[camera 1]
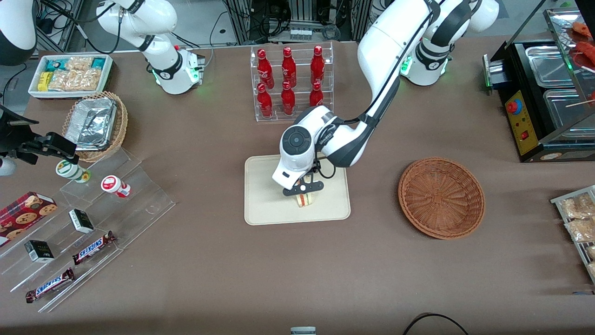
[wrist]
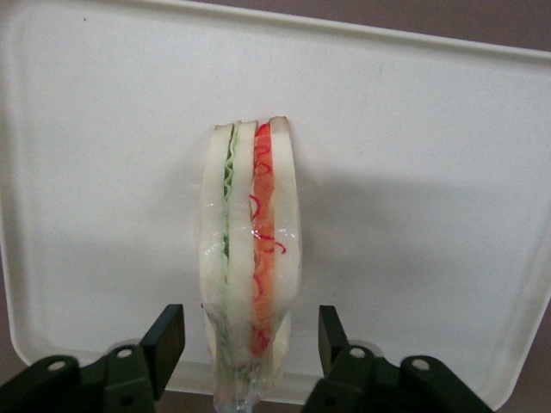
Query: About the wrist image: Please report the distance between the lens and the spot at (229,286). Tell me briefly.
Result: 5.9 in, roughly.
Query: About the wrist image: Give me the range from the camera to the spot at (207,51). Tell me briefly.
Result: 7.8 in from the camera.
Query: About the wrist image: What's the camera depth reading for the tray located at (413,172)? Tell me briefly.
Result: 8.6 in, roughly.
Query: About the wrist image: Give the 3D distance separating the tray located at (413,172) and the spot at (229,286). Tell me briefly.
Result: ~5.6 in
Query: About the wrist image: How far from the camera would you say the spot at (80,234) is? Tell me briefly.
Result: Estimated at 9.1 in.
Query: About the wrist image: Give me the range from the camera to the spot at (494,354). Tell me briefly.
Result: Roughly 10.2 in.
